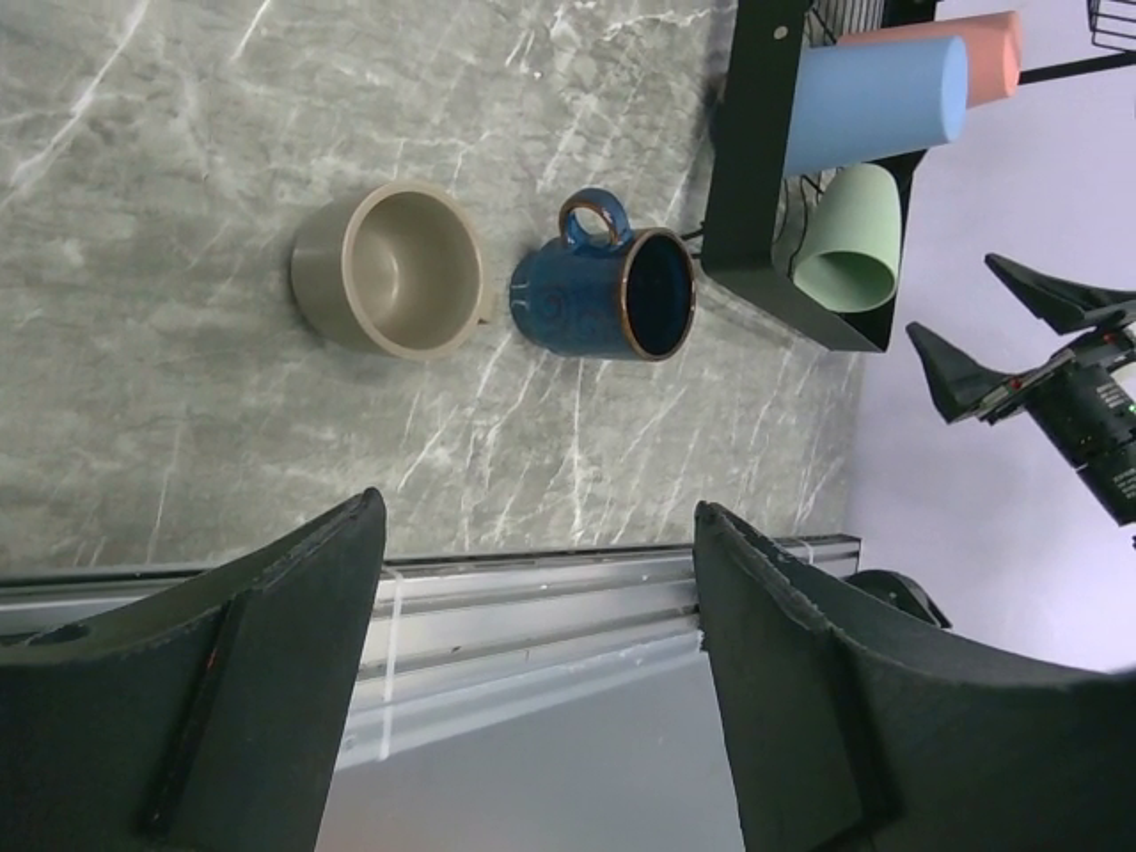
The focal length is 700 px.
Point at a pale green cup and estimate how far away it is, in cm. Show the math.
Position in the image: (845, 267)
Edge pixels: (810, 222), (898, 254)
Apparent span = sqrt((898 - 810)**2 + (254 - 222)**2) = 94 px
Actual span ~ 7.3 cm
Distance = focal length * actual span / apparent span = 700 * 7.3 / 94 = 54.4 cm
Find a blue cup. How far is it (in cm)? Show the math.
Position in the image: (870, 102)
Edge pixels: (793, 111), (965, 100)
Apparent span = sqrt((965 - 793)**2 + (111 - 100)**2) = 172 px
Actual span ~ 10.3 cm
Distance = focal length * actual span / apparent span = 700 * 10.3 / 172 = 41.9 cm
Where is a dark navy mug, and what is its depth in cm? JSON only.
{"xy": [609, 293], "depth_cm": 31.7}
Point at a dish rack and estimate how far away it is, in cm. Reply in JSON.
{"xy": [755, 226], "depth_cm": 42.9}
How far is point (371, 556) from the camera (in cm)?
14.2
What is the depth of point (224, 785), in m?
0.083
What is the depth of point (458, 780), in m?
0.377
